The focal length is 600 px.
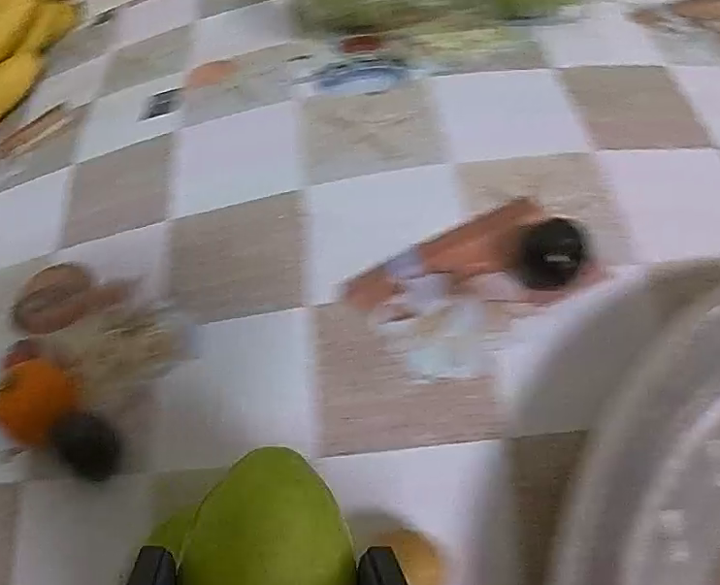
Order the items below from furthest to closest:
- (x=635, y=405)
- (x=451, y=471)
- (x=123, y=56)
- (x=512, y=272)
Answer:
(x=123, y=56) > (x=512, y=272) > (x=451, y=471) > (x=635, y=405)

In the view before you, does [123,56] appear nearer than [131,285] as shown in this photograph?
No

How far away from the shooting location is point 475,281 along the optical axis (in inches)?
8.94

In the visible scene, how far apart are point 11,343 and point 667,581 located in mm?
300

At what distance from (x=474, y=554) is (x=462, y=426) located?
0.044 meters

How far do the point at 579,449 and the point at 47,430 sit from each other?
0.200m

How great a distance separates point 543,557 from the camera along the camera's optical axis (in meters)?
0.172

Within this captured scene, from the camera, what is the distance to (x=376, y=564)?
100mm

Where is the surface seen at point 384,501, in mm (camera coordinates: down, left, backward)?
(69, -9, -190)

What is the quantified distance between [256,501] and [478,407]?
0.112m

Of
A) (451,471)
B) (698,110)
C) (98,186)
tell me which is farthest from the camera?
(98,186)

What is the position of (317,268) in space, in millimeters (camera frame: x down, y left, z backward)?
(-10, 17, -243)

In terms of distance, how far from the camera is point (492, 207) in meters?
0.244

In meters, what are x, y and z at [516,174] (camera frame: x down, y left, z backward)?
(-0.053, -0.068, -0.250)

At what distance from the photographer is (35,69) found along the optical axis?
0.365 meters

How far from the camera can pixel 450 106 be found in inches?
10.94

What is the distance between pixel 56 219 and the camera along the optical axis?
29.4cm

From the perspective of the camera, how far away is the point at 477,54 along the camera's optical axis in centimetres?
29.6

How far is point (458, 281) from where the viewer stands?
0.228m

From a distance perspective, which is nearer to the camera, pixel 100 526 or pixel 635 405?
pixel 635 405

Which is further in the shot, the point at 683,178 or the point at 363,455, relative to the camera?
the point at 683,178

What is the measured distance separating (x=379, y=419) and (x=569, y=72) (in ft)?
0.670
